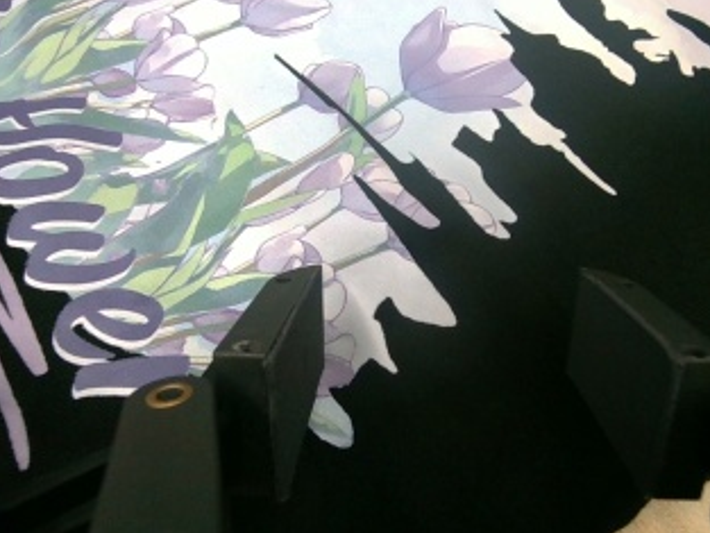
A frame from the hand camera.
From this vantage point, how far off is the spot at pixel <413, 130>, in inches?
Around 4.9 in
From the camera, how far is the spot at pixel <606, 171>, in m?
Around 0.117 m
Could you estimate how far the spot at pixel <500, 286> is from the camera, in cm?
Around 11.0 cm
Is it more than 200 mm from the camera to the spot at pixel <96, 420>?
No
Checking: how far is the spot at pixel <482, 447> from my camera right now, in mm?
Around 83 mm
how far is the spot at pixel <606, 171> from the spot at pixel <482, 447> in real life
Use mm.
Around 76 mm
